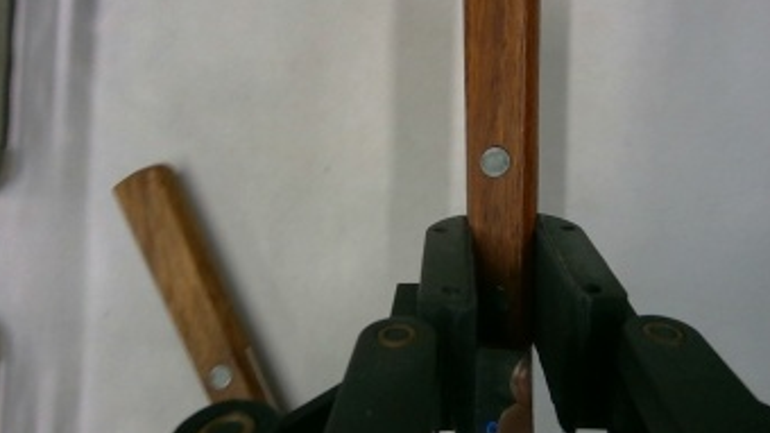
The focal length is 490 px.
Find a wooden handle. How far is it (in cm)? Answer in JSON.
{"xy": [155, 205], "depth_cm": 13.4}
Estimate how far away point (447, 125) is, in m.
0.139
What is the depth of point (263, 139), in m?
0.142
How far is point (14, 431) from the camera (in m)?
0.145
